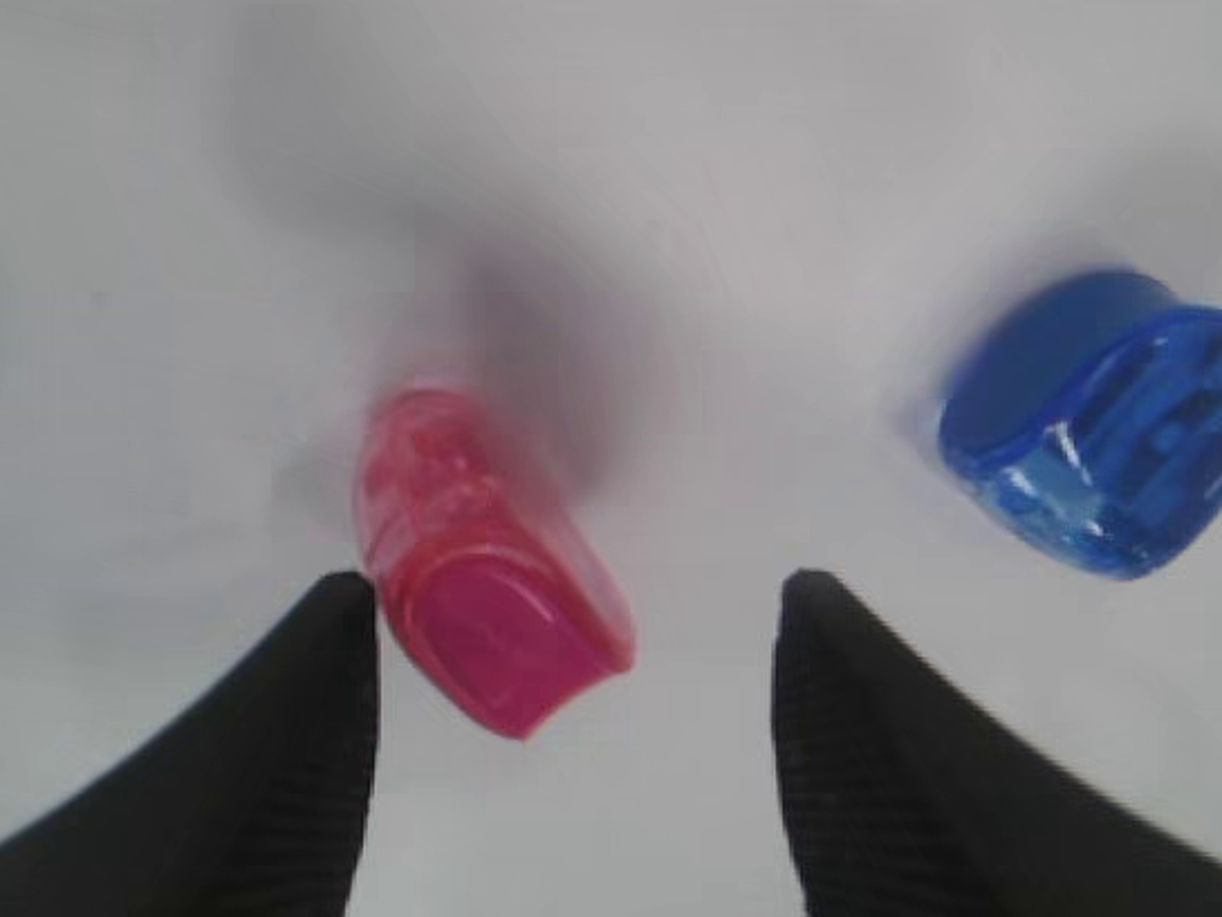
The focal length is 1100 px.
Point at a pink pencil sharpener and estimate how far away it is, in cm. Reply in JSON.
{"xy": [480, 597], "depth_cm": 11.3}
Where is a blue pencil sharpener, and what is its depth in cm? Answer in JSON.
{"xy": [1111, 424], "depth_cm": 14.6}
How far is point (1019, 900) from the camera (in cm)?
6.4
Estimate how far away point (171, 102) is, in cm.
12.2
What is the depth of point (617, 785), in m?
0.17
